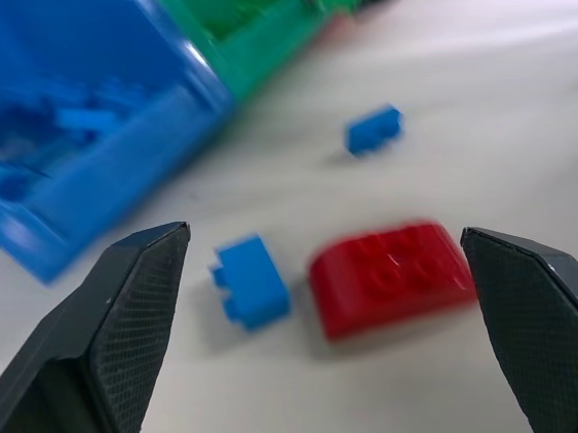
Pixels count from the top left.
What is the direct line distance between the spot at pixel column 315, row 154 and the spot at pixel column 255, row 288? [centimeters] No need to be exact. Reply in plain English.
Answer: roughly 9 cm
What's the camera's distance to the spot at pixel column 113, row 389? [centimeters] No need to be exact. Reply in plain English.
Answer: The depth is 6 cm.
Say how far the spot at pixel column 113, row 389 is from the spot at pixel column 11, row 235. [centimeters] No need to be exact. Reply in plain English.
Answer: roughly 12 cm
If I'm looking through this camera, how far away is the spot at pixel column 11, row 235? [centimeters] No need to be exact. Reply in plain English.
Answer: Approximately 15 cm.
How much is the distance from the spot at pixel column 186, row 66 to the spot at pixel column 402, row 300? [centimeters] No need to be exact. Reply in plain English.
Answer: Approximately 15 cm.
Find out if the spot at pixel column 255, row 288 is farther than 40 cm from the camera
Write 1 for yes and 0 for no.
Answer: 0
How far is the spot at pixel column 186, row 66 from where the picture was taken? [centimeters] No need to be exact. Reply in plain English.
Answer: 20 cm from the camera.
